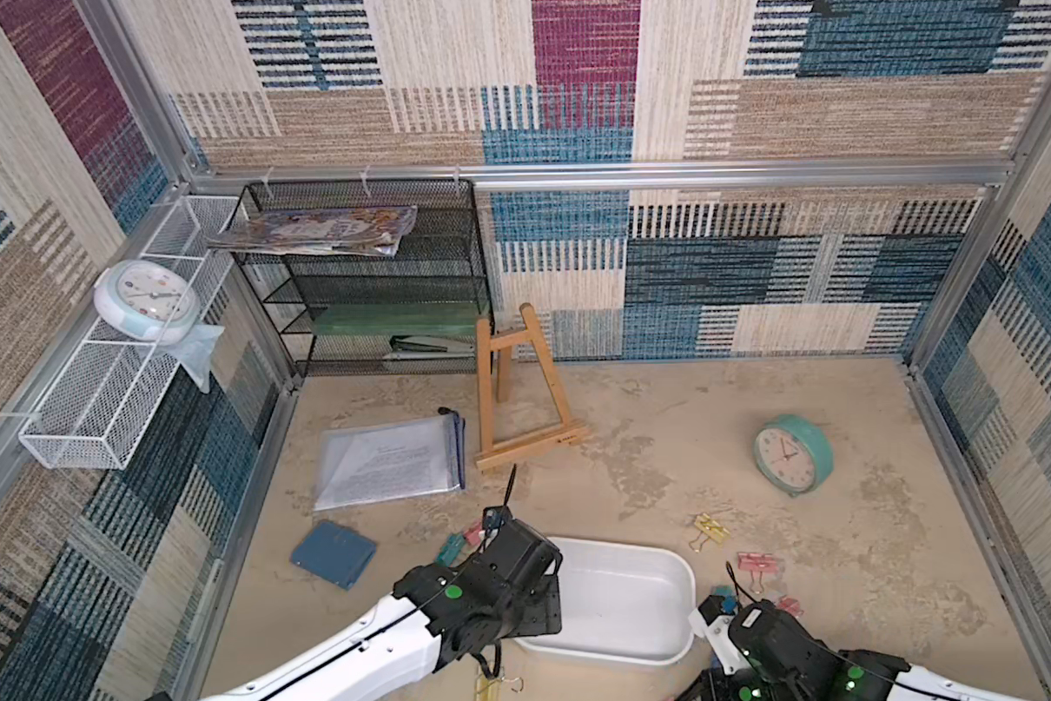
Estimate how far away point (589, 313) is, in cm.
118.2
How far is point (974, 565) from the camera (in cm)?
97.8
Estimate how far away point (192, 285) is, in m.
0.798
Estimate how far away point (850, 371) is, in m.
1.223
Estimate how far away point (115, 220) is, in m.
0.816
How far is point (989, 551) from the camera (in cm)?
100.8
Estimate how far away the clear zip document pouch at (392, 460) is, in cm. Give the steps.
Opposite edges: (318, 471), (466, 449)
Physical size ≈ 24.7 cm
Apparent size = √((466 − 318)² + (471 − 449)²) = 150 px
Focal length ≈ 660 px
Distance from the camera = focal length × physical size ÷ apparent size = 660 × 24.7 ÷ 150 = 108.7 cm
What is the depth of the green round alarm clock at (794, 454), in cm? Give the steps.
Opposite edges: (765, 426), (822, 483)
Physical size ≈ 11.9 cm
Apparent size = √((822 − 765)² + (483 − 426)²) = 81 px
Distance from the camera = focal length × physical size ÷ apparent size = 660 × 11.9 ÷ 81 = 97.0 cm
